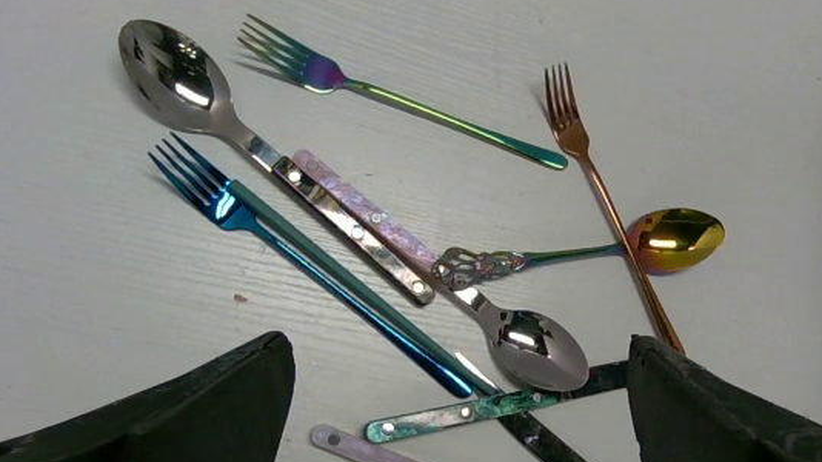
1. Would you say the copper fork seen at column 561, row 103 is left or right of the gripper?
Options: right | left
right
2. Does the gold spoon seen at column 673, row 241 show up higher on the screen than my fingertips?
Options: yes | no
yes
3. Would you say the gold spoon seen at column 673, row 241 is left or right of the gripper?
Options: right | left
right
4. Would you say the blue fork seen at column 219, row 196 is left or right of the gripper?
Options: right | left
left
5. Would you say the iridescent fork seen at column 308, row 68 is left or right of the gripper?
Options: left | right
left
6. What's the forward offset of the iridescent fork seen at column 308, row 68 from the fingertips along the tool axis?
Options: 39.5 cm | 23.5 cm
23.5 cm
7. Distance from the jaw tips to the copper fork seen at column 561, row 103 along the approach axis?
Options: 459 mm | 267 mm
267 mm
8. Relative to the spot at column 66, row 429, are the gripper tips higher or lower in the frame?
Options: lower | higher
higher
